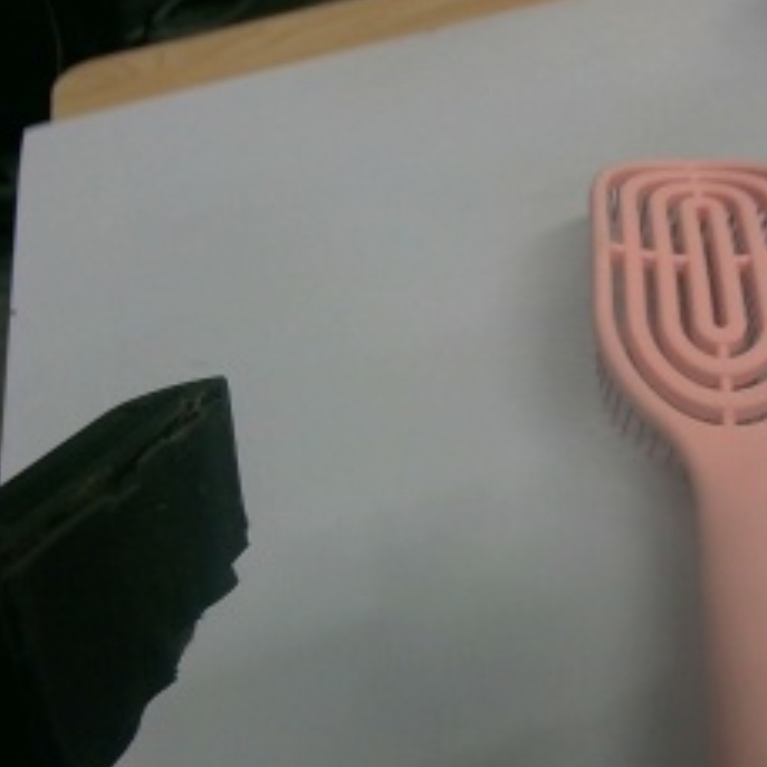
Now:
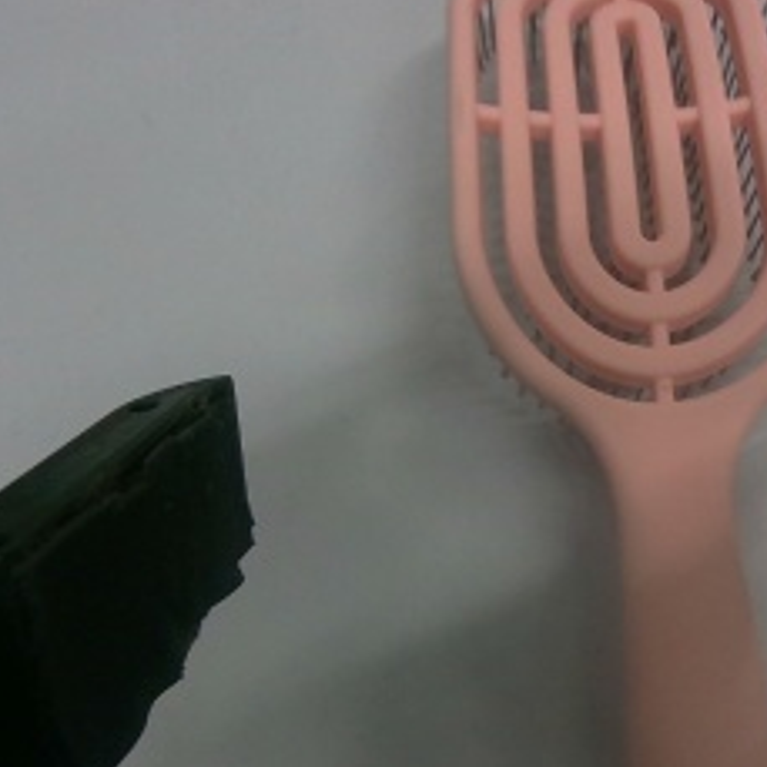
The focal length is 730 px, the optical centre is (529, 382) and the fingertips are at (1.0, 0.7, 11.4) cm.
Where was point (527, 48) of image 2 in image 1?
[640, 216]
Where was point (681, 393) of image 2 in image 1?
[740, 421]
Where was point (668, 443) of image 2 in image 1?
[732, 452]
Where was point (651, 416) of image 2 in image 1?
[720, 434]
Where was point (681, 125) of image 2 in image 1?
[739, 265]
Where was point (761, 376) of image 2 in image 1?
out of view
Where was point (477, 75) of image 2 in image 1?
[610, 226]
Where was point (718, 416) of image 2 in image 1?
[766, 437]
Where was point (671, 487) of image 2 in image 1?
[736, 484]
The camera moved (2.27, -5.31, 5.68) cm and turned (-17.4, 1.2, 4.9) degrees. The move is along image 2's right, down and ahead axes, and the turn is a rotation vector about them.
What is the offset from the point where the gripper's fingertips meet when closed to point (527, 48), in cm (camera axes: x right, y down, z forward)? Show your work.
Match in image 1: (640, 216)
Lens distortion: small
Corrected for the turn = (640, 216) rotated by (17.4, -1.2, -4.9) degrees = (611, -52)
Disparity in y = -52 − 48 = -100 px
Pixels from centre = -52 − 382 = -434 px
Depth = (focal length × move down − pixels from centre × move ahead) ÷ disparity = (730 × (-5.31) − (-434) × 5.68) ÷ (-100) = (-3876.3 − (-2465.12)) ÷ (-100) = -1411.18 ÷ (-100) = 14.1 cm
Right of the camera = (x − centre x) × depth ÷ focal length = (527 − 529) × 14.1 ÷ 730 = 0.0 cm
Down from the camera = (y − centre y) × depth ÷ focal length = (48 − 382) × 14.1 ÷ 730 = -6.5 cm
From the fingertips = (right, down, depth) − fingertips = (0.0, -6.5, 14.1) − (1.0, 0.7, 11.4) = (-1.0, -7.2, 2.7) cm
Would the fingertips close on that exact spot? no
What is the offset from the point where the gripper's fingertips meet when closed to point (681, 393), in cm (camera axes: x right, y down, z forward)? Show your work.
Match in image 1: (740, 421)
Lens distortion: small
Corrected for the turn = (740, 421) rotated by (17.4, -1.2, -4.9) degrees = (723, 178)
Disparity in y = 178 − 393 = -215 px
Pixels from centre = 178 − 382 = -204 px
Depth = (focal length × move down − pixels from centre × move ahead) ÷ disparity = (730 × (-5.31) − (-204) × 5.68) ÷ (-215) = (-3876.3 − (-1158.72)) ÷ (-215) = -2717.58 ÷ (-215) = 12.6 cm
Right of the camera = (x − centre x) × depth ÷ focal length = (681 − 529) × 12.6 ÷ 730 = 2.6 cm
Down from the camera = (y − centre y) × depth ÷ focal length = (393 − 382) × 12.6 ÷ 730 = 0.2 cm
From the fingertips = (right, down, depth) − fingertips = (2.6, 0.2, 12.6) − (1.0, 0.7, 11.4) = (1.6, -0.5, 1.2) cm
Would the fingertips close on that exact spot? maybe
